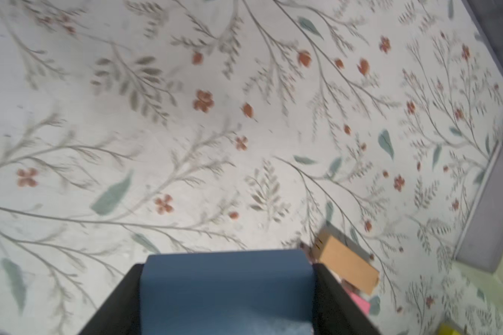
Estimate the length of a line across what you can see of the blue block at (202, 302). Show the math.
Actual size ≈ 5.4 cm
Endpoints: (140, 306), (313, 296)
Size in the image = √((313 − 140)² + (306 − 296)²) = 173 px
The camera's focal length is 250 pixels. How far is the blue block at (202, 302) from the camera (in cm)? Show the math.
Depth = focal length × actual size / size in the image = 250 × 5.4 / 173 = 7.8 cm
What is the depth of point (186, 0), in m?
0.195
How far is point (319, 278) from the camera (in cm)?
8.5
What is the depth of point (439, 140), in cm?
30.4
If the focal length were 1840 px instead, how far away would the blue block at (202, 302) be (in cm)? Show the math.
Depth = focal length × actual size / size in the image = 1840 × 5.4 / 173 = 57.4 cm
